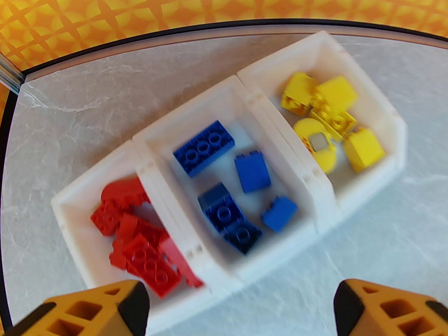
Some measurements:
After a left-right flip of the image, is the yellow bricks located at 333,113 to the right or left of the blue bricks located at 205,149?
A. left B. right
A
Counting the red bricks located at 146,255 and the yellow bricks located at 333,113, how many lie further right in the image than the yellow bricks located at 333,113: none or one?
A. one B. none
B
